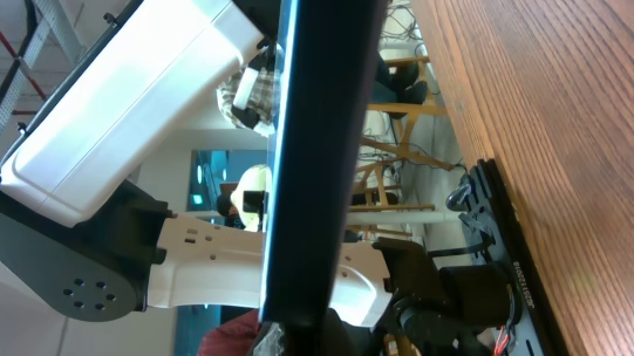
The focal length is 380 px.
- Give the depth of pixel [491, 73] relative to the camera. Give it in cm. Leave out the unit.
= 45.5
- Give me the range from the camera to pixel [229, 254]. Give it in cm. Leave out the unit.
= 30.1
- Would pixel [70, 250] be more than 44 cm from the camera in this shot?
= No
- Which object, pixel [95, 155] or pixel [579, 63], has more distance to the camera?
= pixel [579, 63]
